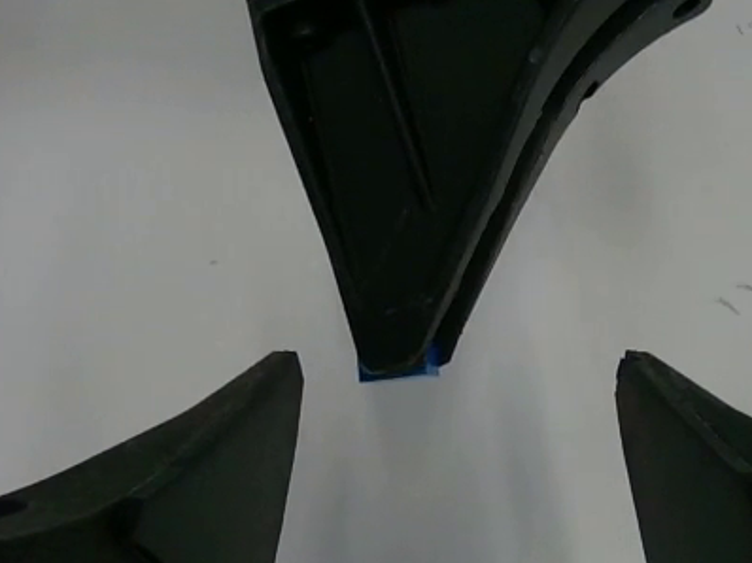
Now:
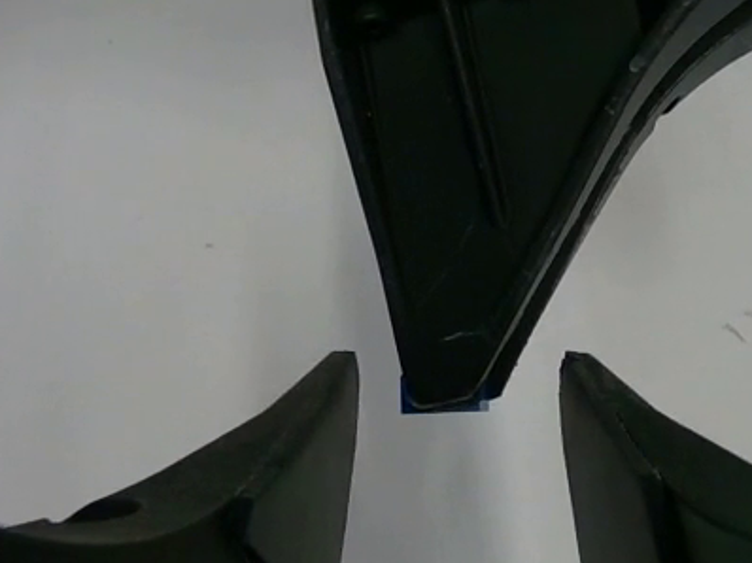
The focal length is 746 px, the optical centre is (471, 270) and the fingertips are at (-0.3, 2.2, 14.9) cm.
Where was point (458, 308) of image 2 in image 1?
[398, 284]
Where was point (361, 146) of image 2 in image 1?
[304, 147]
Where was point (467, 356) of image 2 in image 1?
[409, 325]
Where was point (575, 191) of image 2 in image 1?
[492, 173]
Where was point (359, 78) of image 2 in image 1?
[301, 87]
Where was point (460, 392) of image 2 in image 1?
[405, 357]
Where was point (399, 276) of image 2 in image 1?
[347, 261]
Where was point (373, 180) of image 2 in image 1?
[316, 176]
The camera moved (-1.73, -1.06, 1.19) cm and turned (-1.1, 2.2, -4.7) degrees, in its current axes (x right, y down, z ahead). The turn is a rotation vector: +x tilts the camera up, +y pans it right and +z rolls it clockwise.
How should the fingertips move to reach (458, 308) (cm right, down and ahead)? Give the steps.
Same point in image 1: (398, 284)
Lens distortion: small
Corrected for the turn = (398, 284) rotated by (1.1, -2.2, 4.7) degrees = (369, 262)
Disparity in x = 369 - 458 = -89 px
Pixels from centre = 369 - 471 = -102 px
Depth = (focal length * move right - pixels from centre * move ahead) / disparity = (746 * (-1.73) - (-102) * 1.19) / (-89) = (-1290.58 - (-121.38)) / (-89) = -1169.2 / (-89) = 13.1 cm
Right of the camera = (x - centre x) * depth / focal length = (458 - 471) * 13.1 / 746 = -0.2 cm
Down from the camera = (y - centre y) * depth / focal length = (308 - 270) * 13.1 / 746 = 0.7 cm
From the fingertips = (right, down, depth) - fingertips = (-0.2, 0.7, 13.1) - (-0.3, 2.2, 14.9) = (0.1, -1.5, -1.8) cm
Would closing now pinch that exact spot? no
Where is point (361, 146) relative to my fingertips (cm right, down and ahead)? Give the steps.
Same point in image 1: (304, 147)
Lens distortion: small
Corrected for the turn = (304, 147) rotated by (1.1, -2.2, 4.7) degrees = (284, 116)
Disparity in x = 284 - 361 = -77 px
Pixels from centre = 284 - 471 = -187 px
Depth = (focal length * move right - pixels from centre * move ahead) / disparity = (746 * (-1.73) - (-187) * 1.19) / (-77) = (-1290.58 - (-222.53)) / (-77) = -1068.05 / (-77) = 13.9 cm
Right of the camera = (x - centre x) * depth / focal length = (361 - 471) * 13.9 / 746 = -2.0 cm
Down from the camera = (y - centre y) * depth / focal length = (146 - 270) * 13.9 / 746 = -2.3 cm
From the fingertips = (right, down, depth) - fingertips = (-2.0, -2.3, 13.9) - (-0.3, 2.2, 14.9) = (-1.7, -4.5, -1.0) cm
Would closing now pinch that exact spot? no
